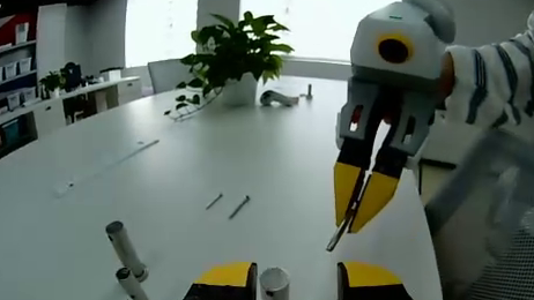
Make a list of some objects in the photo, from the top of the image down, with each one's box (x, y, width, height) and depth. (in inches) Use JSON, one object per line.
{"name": "green potted plant", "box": [175, 12, 119, 102], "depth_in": 31.2}
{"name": "metal cylinder", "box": [105, 220, 43, 62], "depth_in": 6.4}

